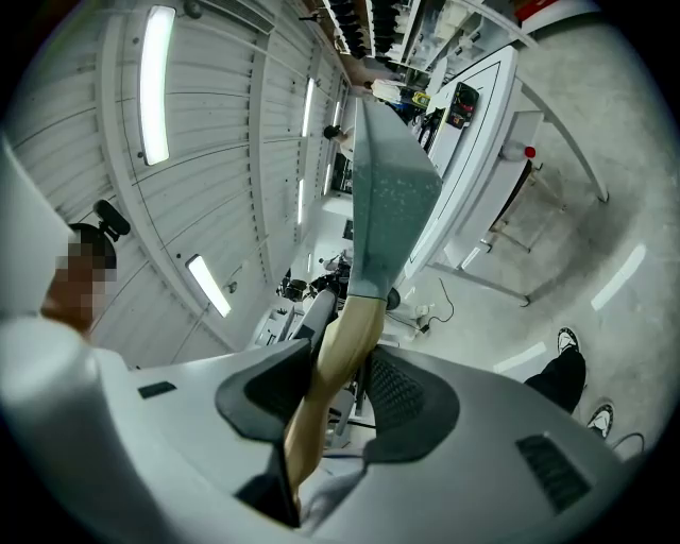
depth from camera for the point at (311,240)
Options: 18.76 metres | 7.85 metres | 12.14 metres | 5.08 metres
5.08 metres
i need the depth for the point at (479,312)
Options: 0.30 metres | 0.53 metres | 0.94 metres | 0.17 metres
0.94 metres
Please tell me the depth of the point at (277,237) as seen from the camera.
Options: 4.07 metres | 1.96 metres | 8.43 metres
4.07 metres
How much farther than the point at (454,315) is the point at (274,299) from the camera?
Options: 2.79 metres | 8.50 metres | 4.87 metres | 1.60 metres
2.79 metres
